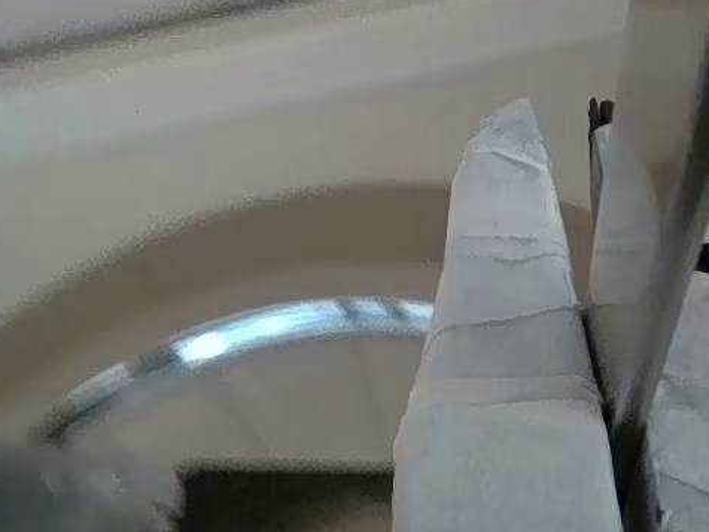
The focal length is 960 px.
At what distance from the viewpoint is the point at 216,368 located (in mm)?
270

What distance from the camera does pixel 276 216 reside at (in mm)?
286

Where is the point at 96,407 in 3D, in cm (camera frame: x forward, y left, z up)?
(27.1, 6.7, -3.7)

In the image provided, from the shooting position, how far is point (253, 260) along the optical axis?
28.0cm

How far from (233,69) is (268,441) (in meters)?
0.11

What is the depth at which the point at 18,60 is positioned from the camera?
317mm

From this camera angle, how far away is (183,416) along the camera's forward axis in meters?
0.27

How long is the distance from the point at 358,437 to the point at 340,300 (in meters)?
0.04

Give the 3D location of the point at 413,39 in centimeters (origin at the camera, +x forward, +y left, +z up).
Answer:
(29.6, -1.9, 7.1)

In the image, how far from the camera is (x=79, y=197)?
30.5 centimetres

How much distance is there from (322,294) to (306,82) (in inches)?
2.89

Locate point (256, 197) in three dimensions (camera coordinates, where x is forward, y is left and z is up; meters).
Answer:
(0.293, 0.028, 0.021)

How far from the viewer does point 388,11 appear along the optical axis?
28.9 centimetres

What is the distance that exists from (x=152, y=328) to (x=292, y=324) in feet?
0.12

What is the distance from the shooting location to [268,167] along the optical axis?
11.73 inches

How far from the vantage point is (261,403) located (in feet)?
0.86
